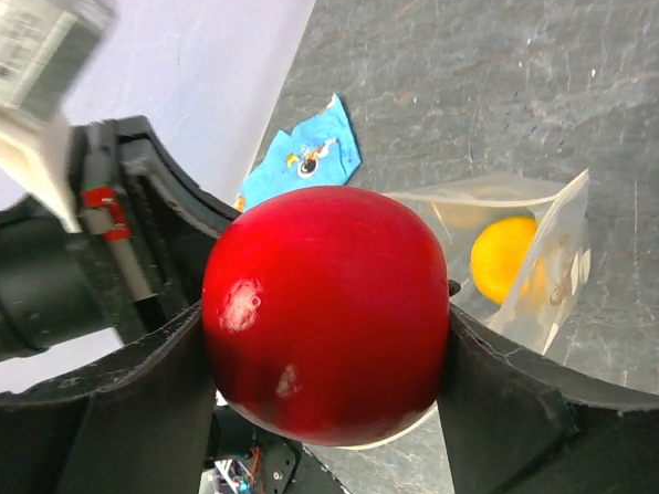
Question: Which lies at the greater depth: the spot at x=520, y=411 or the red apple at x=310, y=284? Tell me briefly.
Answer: the red apple at x=310, y=284

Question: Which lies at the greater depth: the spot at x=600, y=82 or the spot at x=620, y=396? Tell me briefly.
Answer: the spot at x=600, y=82

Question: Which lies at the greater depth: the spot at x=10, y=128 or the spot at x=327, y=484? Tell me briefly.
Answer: the spot at x=327, y=484

